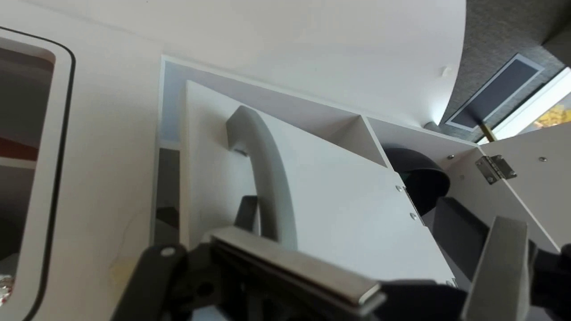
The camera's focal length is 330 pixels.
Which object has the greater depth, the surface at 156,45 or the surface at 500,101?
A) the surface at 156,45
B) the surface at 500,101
B
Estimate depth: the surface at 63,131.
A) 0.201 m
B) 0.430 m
A
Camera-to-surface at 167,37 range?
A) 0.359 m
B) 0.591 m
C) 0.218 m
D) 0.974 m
A
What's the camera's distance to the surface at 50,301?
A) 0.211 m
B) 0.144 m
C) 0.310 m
B
